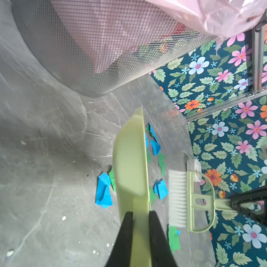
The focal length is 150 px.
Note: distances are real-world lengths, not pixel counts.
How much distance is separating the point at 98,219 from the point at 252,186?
780mm

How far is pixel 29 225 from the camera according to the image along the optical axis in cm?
17.4

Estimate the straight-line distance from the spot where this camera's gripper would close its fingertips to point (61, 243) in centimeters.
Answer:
15.9

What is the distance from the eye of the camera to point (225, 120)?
2.770ft

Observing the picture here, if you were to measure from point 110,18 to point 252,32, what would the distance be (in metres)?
0.585

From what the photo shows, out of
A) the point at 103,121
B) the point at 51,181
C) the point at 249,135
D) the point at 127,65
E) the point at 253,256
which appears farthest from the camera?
the point at 249,135

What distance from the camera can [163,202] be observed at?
422mm

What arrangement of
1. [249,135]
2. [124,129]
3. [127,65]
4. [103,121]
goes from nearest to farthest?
[124,129] < [127,65] < [103,121] < [249,135]

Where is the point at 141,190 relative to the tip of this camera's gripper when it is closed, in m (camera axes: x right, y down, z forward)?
(0.001, -0.014, 0.013)

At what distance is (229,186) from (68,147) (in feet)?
2.689

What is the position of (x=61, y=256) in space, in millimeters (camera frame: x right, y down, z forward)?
(-89, 143, 188)

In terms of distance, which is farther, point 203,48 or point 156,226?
point 203,48

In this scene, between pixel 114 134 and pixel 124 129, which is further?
pixel 114 134

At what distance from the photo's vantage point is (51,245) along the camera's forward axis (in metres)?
0.183

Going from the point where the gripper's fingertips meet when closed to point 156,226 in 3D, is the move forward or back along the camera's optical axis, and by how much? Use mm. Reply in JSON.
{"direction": "back", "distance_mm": 17}

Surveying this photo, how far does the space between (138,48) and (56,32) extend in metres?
0.113

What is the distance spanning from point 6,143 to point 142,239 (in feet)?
0.604

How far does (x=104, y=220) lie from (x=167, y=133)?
1.390 ft

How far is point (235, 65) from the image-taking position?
0.644m

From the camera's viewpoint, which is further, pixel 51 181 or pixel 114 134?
pixel 114 134

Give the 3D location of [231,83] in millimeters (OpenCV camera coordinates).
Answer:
(505, -240, 736)

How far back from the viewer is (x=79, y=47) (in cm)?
21.6

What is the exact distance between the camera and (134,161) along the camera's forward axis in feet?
0.346

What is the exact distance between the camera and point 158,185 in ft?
1.342

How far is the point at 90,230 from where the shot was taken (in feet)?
0.743

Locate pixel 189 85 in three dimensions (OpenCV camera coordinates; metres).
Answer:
(0.285, -0.227, 0.739)

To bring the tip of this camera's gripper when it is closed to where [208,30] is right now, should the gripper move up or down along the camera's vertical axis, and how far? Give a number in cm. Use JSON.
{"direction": "up", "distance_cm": 14.7}
